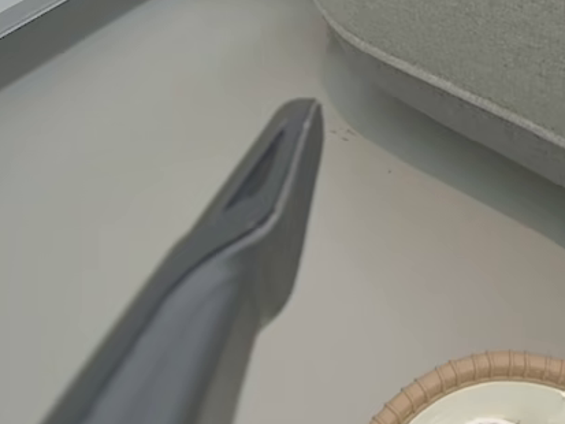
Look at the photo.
- Please compare the surface at column 439, row 312 and the basket seen at column 408, row 416 and say which is nearer to the camera. Answer in a sentence.
- Pretty sure it's the basket seen at column 408, row 416.
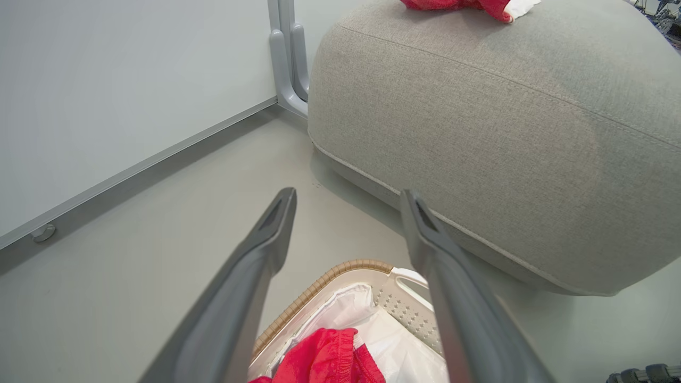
- Please compare the surface at column 276, row 326 and the surface at column 302, row 103 and say which is nearer to the camera. Answer in a sentence.
- Pretty sure it's the surface at column 276, row 326.
